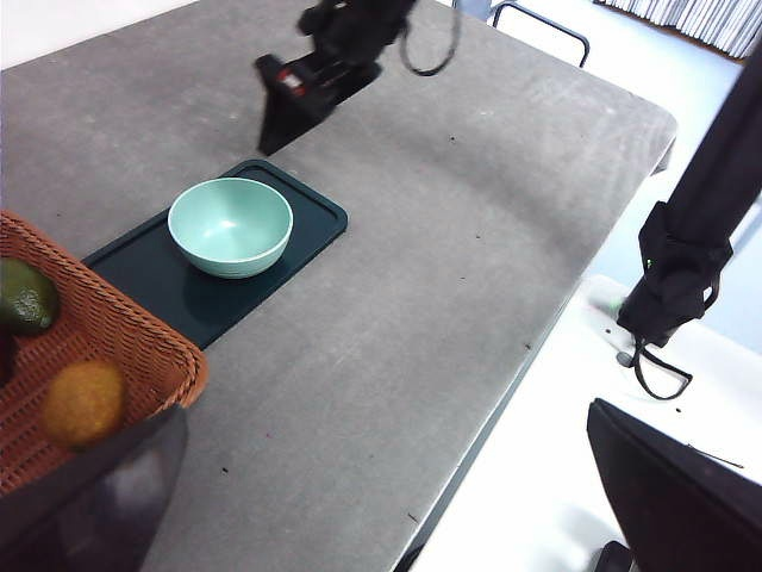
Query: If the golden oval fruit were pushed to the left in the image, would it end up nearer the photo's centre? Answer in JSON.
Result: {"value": "no"}
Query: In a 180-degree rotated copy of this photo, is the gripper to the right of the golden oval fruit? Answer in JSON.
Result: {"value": "no"}
